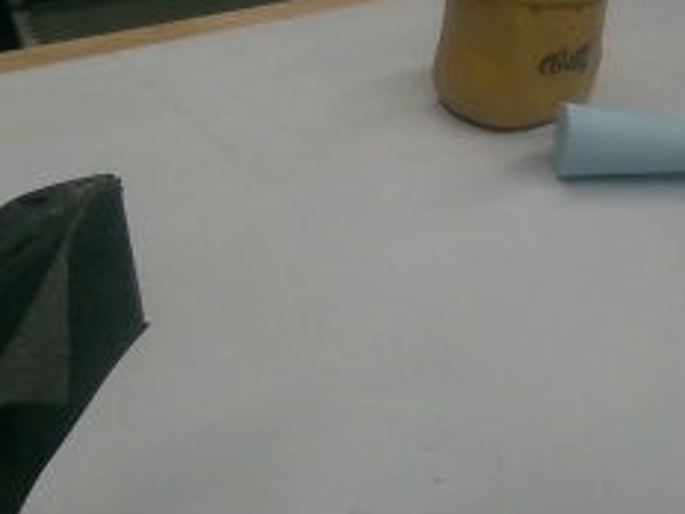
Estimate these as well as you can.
Question: What's the spatial distance between point (39,361) and point (379,137)?
[a] 26.6 inches [b] 5.6 inches [c] 15.9 inches [d] 9.5 inches
Answer: d

Question: Is point (456,137) at less than 20 inches from the camera?
[a] Yes [b] No
Answer: a

Question: How far away from the viewer does point (54,57) sit?
[a] 32.1 inches [b] 16.4 inches
Answer: b

Question: Depth to point (39,361), please.
[a] 2.8 inches [b] 12.7 inches [c] 5.9 inches
Answer: a

Question: What's nearer the camera in this picture, point (527,338) or point (376,33)?
[a] point (527,338) [b] point (376,33)
Answer: a

Question: Any idea how far point (532,13) is from point (527,338)?
[a] 12.0 inches [b] 6.0 inches [c] 17.0 inches [d] 8.5 inches
Answer: b

Question: What's the z-distance of point (379,137) from the camera?
[a] 11.7 inches [b] 20.9 inches
Answer: a

